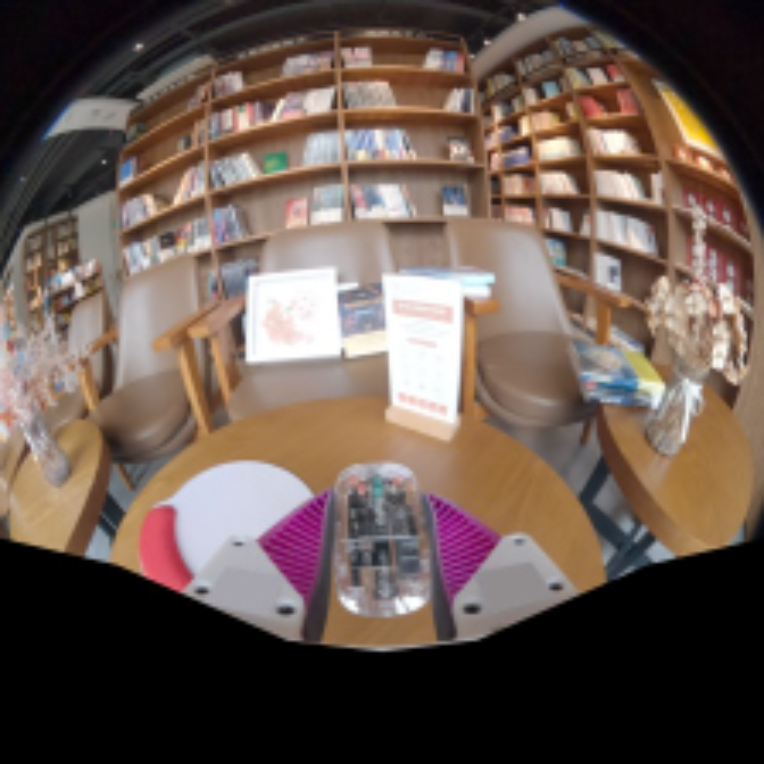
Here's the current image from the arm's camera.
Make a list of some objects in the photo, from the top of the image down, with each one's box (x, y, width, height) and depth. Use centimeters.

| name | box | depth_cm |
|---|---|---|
| book | [447, 136, 27, 28] | 145.6 |
| book | [263, 153, 23, 21] | 147.9 |
| book | [440, 184, 27, 31] | 166.1 |
| book | [310, 184, 34, 41] | 155.5 |
| book | [286, 198, 21, 31] | 172.3 |
| brown leather chair | [447, 218, 177, 208] | 73.5 |
| brown leather chair | [188, 222, 208, 198] | 93.4 |
| brown leather chair | [82, 256, 133, 208] | 65.7 |
| book | [399, 266, 96, 20] | 69.4 |
| white picture frame | [246, 269, 95, 96] | 90.2 |
| white sign | [382, 276, 82, 147] | 36.0 |
| book | [338, 283, 47, 75] | 90.1 |
| wooden sign holder | [385, 406, 75, 37] | 44.4 |
| white round mouse pad | [167, 460, 147, 116] | 32.8 |

